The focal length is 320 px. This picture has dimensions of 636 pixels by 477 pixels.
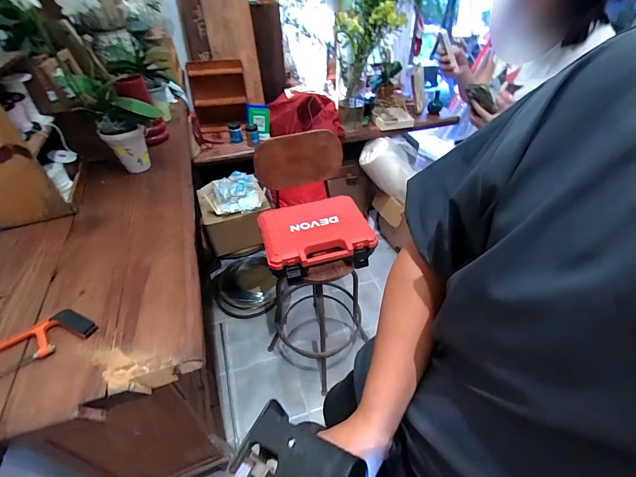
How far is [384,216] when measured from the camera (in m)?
2.04

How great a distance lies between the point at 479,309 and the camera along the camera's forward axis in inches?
10.14

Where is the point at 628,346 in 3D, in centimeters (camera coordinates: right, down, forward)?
(17.1, 5.9, 17.7)

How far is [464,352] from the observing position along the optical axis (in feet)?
0.94

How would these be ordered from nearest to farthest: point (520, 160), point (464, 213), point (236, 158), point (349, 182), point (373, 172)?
point (520, 160) < point (464, 213) < point (236, 158) < point (373, 172) < point (349, 182)

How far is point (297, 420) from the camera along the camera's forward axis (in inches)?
55.05

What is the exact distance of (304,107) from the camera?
1.68m

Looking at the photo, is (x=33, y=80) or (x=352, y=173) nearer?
(x=33, y=80)

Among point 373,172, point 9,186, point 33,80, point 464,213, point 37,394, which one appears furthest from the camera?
point 373,172

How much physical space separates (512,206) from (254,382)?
60.63 inches

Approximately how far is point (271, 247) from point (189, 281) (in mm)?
378

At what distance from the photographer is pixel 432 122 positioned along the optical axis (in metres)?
2.03

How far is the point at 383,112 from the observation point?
200.5 centimetres

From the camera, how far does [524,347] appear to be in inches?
8.99

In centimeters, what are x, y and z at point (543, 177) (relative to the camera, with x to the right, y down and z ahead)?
(15.5, -4.2, 22.0)

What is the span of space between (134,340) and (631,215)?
687 mm

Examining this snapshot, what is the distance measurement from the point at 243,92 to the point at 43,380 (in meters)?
1.77

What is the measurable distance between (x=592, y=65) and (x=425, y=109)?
202.9cm

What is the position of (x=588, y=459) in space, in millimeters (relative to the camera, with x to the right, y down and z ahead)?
(164, 134, 195)

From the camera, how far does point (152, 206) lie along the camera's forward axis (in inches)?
36.33

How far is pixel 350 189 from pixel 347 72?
76.5cm

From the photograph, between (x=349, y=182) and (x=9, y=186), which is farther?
(x=349, y=182)
